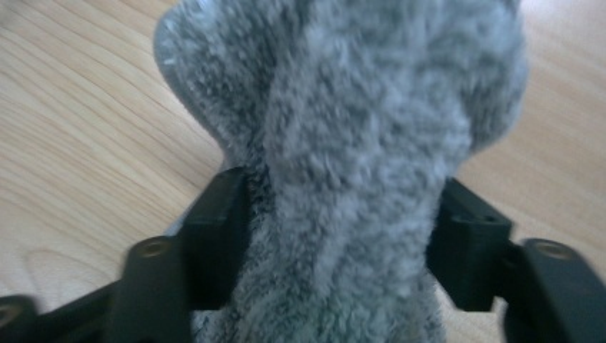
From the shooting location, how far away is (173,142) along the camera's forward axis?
14.0 centimetres

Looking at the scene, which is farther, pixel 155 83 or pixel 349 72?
pixel 155 83

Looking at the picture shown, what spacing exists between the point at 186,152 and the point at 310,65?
0.090 metres

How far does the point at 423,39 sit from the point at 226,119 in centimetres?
5.2

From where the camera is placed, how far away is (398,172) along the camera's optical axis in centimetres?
6.9

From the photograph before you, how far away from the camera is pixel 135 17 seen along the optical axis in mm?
161

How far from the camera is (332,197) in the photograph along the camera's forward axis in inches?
2.83

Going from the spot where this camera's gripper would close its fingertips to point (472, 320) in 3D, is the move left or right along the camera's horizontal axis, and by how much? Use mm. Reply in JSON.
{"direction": "right", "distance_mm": 53}

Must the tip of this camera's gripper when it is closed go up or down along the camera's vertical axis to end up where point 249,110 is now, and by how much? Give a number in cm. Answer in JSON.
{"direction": "up", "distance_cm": 2.3}

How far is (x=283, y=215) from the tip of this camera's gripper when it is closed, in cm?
3.6

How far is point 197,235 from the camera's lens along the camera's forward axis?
0.230 ft

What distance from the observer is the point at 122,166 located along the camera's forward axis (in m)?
0.136

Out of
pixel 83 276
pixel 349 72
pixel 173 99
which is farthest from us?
pixel 173 99

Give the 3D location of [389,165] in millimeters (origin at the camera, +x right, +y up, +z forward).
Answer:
(19, 1, 68)

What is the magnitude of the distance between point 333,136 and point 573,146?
138mm

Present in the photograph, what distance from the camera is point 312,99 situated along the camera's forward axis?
68 millimetres

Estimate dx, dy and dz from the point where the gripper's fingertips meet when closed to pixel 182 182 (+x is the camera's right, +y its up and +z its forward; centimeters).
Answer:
(-6.1, 0.2, 2.2)

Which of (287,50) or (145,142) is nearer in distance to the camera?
(287,50)

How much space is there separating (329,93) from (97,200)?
0.117 metres

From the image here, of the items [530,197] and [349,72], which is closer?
[349,72]

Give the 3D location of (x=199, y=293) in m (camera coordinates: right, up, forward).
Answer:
(-0.024, -0.029, 0.072)

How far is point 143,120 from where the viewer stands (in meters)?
0.143

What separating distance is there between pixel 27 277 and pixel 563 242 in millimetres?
219

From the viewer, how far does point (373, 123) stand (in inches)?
2.61

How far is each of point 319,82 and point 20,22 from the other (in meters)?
0.184

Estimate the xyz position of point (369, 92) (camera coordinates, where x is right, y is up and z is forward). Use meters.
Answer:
(0.014, 0.017, 0.065)

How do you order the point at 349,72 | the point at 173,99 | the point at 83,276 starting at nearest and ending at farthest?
the point at 349,72 → the point at 83,276 → the point at 173,99
